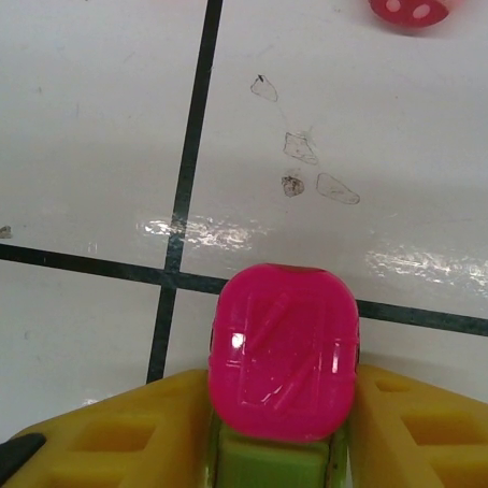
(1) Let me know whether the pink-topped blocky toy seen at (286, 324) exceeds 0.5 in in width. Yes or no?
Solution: Yes
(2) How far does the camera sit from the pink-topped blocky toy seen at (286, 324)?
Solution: ~68 mm
